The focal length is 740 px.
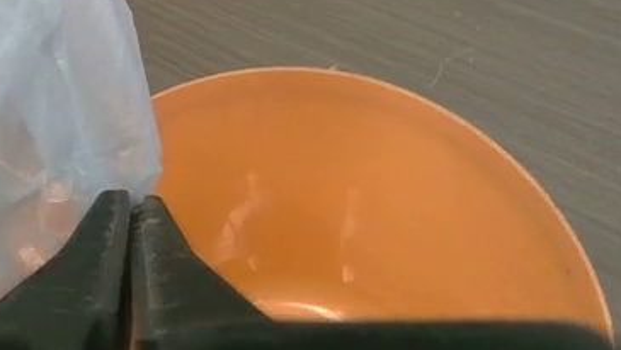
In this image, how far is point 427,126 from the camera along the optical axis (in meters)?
0.34

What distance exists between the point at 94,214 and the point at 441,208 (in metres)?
0.27

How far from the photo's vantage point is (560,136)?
2.016ft

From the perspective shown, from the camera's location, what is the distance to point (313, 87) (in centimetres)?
34.6

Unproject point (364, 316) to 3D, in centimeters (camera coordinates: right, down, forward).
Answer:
(3.4, 9.7, 53.8)

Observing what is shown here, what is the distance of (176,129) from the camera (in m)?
0.35

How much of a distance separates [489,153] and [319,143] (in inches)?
3.49

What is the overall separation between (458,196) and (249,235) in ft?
0.49

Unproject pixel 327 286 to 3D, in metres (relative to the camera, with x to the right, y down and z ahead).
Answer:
(0.008, 0.073, 0.509)

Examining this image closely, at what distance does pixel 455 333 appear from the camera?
0.04 meters

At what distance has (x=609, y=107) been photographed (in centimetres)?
62.8

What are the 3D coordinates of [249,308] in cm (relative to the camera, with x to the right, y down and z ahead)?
(-0.8, 1.6, 9.0)

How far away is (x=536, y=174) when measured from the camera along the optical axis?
597 mm

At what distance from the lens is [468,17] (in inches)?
26.38

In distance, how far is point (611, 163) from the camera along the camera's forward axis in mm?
603

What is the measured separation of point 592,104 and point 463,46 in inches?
4.17
